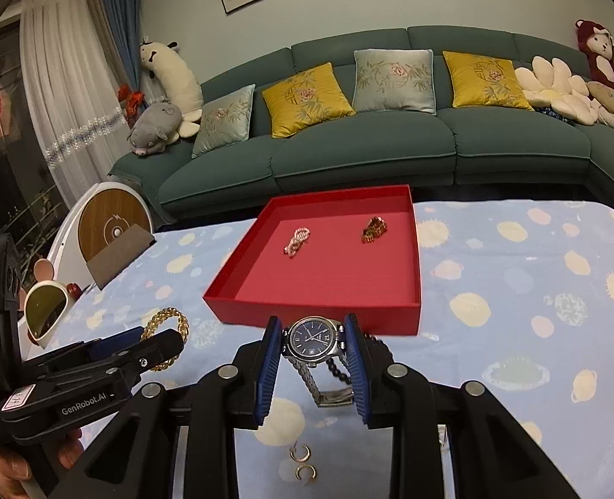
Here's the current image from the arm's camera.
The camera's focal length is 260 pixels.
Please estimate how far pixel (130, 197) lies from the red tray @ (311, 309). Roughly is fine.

Just about 131 cm.

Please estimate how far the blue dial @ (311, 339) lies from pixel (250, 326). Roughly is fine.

Just about 20 cm.

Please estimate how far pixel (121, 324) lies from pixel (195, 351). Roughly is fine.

Just about 21 cm.

